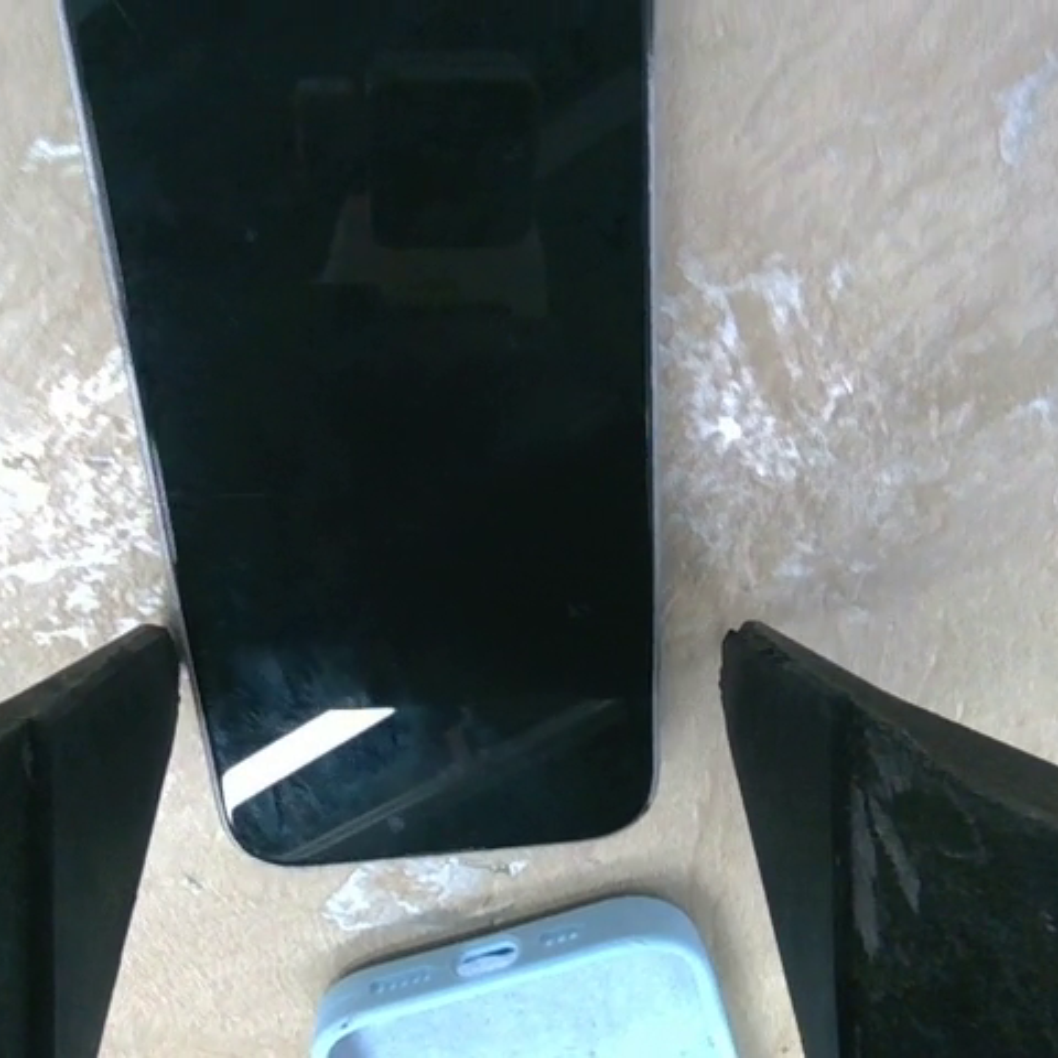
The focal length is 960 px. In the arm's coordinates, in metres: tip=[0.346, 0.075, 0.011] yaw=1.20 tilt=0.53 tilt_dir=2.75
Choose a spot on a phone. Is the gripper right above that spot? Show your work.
Phone: pixel (389, 397)
Spot straight below the gripper: (448, 642)
Error right in the image ≈ -0.008 m
Error up in the image ≈ 0.039 m
Image right, in the arm's axes = (cos(yaw), sin(yaw)) = (cos(1.20), sin(1.20)) = (0.362, 0.932)
Image up, in the arm's axes = (-sin(yaw), cos(yaw)) = (-0.932, 0.362)
Move = error right * image right + error up * image up = -0.008 * (0.362, 0.932) + 0.039 * (-0.932, 0.362) = (-0.039, 0.007) m
Target = tip + move = (0.346, 0.075) + (-0.039, 0.007) = (0.307, 0.082) m
Distance to move = sqrt((-0.039)^2 + 0.007^2) = 0.040 m
Lined up (within 0.02 m)? 0.040 >= 0.02, so no
